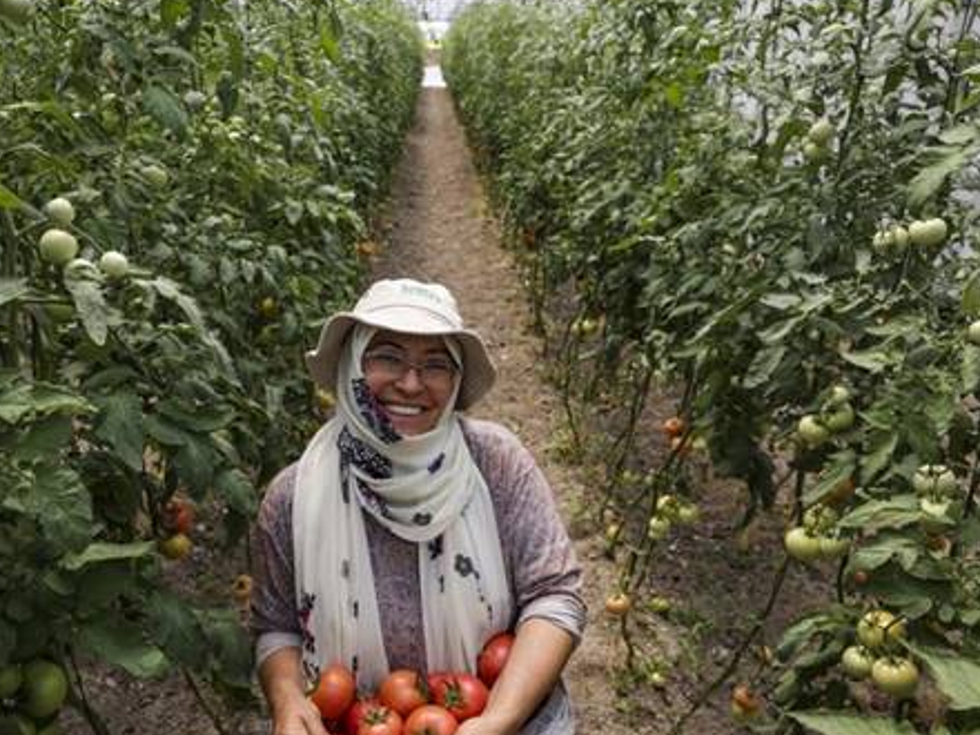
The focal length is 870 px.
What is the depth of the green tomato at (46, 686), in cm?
120.6
